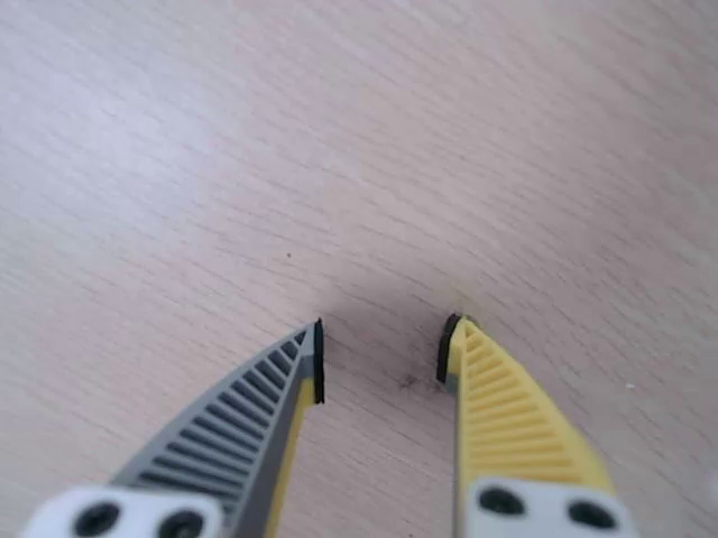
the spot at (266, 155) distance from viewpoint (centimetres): 11.0
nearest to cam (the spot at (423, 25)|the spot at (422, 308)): spot at (423, 25)
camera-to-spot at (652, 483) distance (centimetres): 13.5
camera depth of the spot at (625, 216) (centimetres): 11.2
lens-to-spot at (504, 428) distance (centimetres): 9.0
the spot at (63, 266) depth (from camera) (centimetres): 12.2
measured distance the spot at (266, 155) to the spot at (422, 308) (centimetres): 5.0
